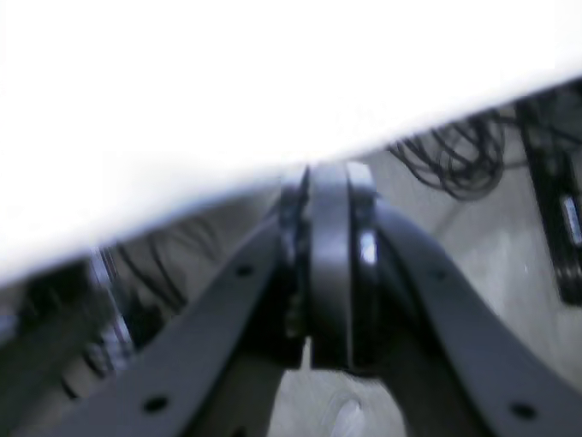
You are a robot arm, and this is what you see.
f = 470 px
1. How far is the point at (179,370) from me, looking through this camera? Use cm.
It's roughly 6.5 cm from the lens.
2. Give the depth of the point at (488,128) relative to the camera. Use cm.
91.2 cm from the camera.
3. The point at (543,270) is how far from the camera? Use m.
Approximately 0.947 m.
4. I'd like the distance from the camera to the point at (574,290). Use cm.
About 94.2 cm from the camera.
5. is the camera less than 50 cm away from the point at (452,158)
No.
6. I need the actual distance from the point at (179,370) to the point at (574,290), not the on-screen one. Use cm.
It's about 108.4 cm.
